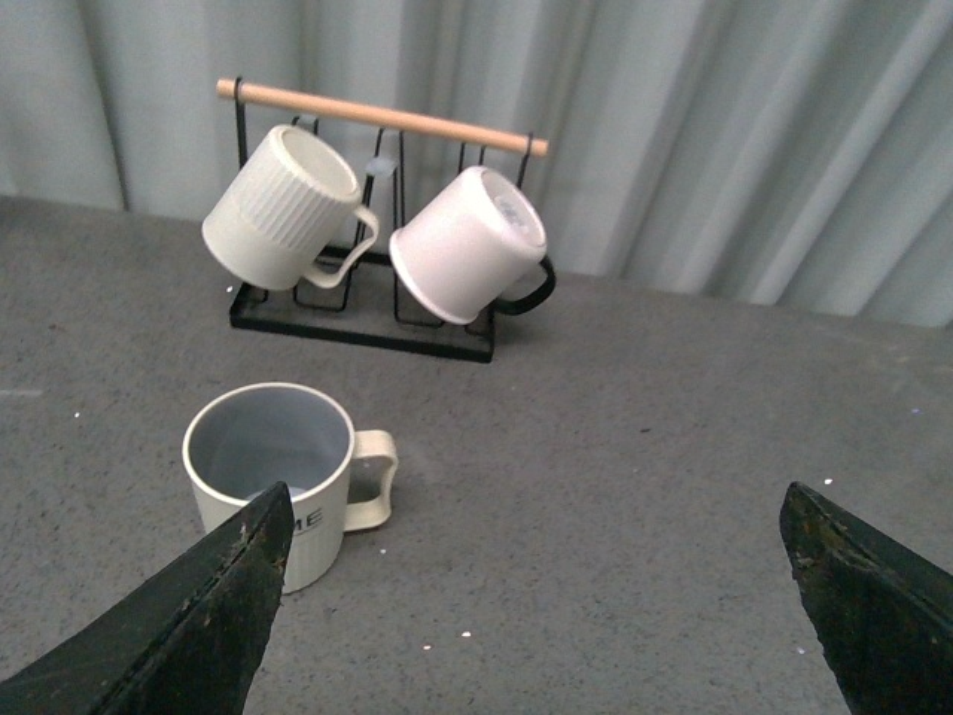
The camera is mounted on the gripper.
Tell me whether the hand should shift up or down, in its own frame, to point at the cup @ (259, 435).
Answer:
down
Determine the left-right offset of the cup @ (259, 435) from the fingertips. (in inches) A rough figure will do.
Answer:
5 inches to the left
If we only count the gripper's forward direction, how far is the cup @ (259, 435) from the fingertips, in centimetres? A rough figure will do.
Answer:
20 centimetres
